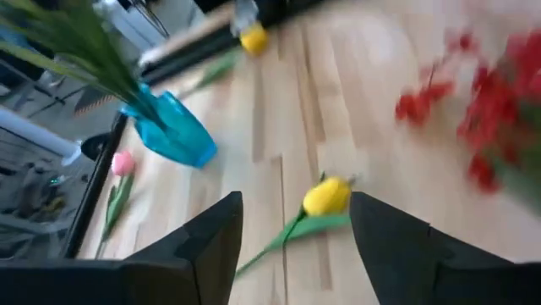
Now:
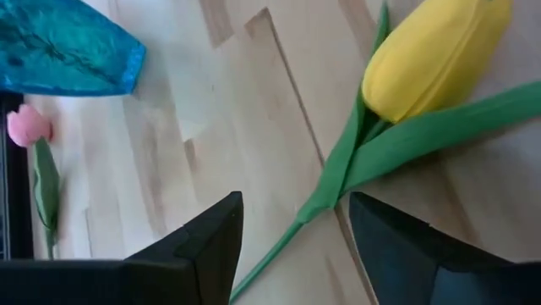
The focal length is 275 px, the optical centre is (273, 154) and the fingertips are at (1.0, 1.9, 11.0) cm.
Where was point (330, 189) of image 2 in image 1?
[282, 237]
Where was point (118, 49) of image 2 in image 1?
[203, 144]
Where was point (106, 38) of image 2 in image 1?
[200, 136]
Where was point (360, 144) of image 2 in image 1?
[298, 221]
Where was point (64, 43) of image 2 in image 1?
[178, 130]
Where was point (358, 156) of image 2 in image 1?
[296, 226]
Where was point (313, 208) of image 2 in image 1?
[272, 244]
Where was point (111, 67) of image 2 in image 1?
[196, 152]
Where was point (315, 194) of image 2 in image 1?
[276, 238]
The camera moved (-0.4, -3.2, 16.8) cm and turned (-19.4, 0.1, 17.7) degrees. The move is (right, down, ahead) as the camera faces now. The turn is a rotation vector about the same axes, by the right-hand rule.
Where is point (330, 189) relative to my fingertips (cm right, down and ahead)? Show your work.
Match in image 1: (282, 237)
Lens distortion: small
Corrected for the turn = (282, 237) rotated by (19.4, -0.1, -17.7) degrees = (291, 137)
Parallax in y = 137 - 189 = -52 px
Pixels from centre = 137 - 154 = -17 px
Depth = (focal length × move down - pixels from centre × move ahead) / parallax = (275 × (-3.2) - (-17) × 16.8) / (-52) = (-880 - (-285.6)) / (-52) = -594.4 / (-52) = 11.4 cm
Right of the camera = (x - centre x) × depth / focal length = (330 - 273) × 11.4 / 275 = 2.4 cm
Down from the camera = (y - centre y) × depth / focal length = (189 - 154) × 11.4 / 275 = 1.5 cm
From the fingertips = (right, down, depth) - fingertips = (2.4, 1.5, 11.4) - (1.0, 1.9, 11.0) = (1.4, -0.4, 0.4) cm
Between the fingers? maybe
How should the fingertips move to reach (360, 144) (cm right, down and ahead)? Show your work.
Match in image 1: (298, 221)
Lens distortion: small
Corrected for the turn = (298, 221) rotated by (19.4, -0.1, -17.7) degrees = (302, 117)
Parallax in x = 302 - 360 = -58 px
Pixels from centre = 302 - 273 = 29 px
Depth = (focal length × move right - pixels from centre × move ahead) / parallax = (275 × (-0.4) - 29 × 16.8) / (-58) = (-110 - 487.2) / (-58) = -597.2 / (-58) = 10.3 cm
Right of the camera = (x - centre x) × depth / focal length = (360 - 273) × 10.3 / 275 = 3.3 cm
Down from the camera = (y - centre y) × depth / focal length = (144 - 154) × 10.3 / 275 = -0.4 cm
From the fingertips = (right, down, depth) - fingertips = (3.3, -0.4, 10.3) - (1.0, 1.9, 11.0) = (2.3, -2.3, -0.7) cm
Between the fingers? no
